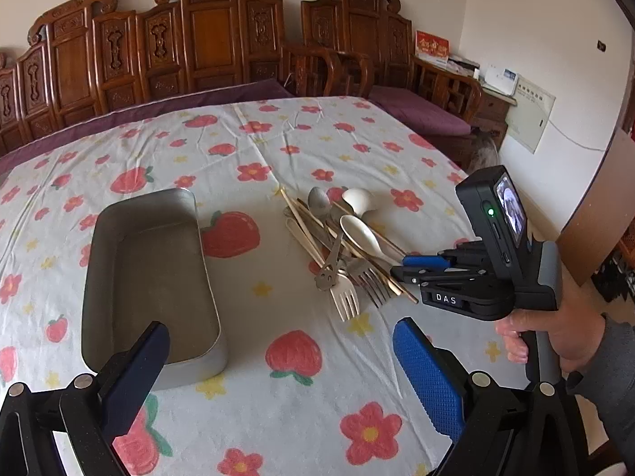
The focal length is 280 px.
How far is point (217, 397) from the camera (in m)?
0.203
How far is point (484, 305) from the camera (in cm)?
16.1
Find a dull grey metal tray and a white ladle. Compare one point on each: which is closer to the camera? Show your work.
Dull grey metal tray: at (145, 270), depth ≈ 28.7 cm
White ladle: at (355, 229), depth ≈ 33.1 cm
Depths: 28.7 < 33.1
Closer to the camera: dull grey metal tray
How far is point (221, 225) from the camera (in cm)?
34.2
